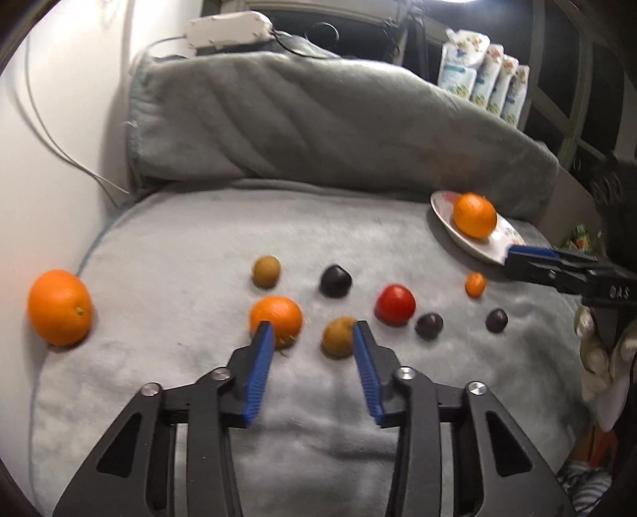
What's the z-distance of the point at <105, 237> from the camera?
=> 216 mm or so.
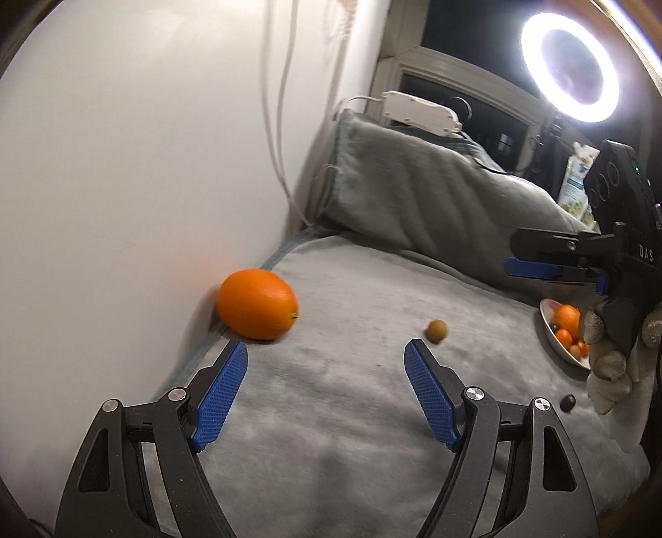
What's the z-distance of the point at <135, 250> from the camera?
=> 121 mm or so.
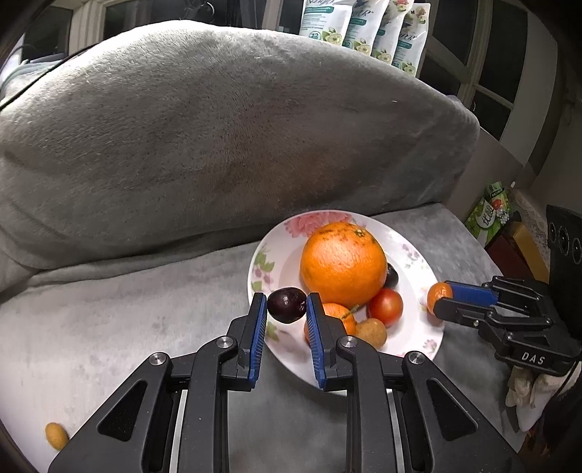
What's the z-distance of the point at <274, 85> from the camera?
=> 120 mm or so.
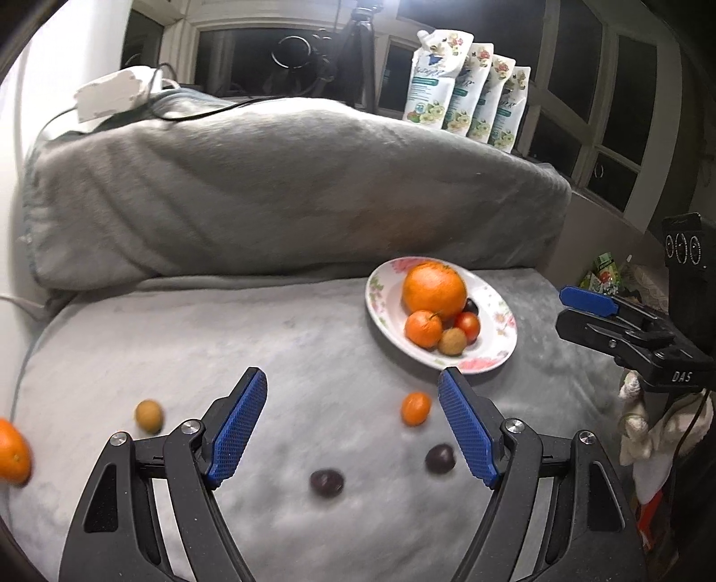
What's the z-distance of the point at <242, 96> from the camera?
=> 749 mm or so.
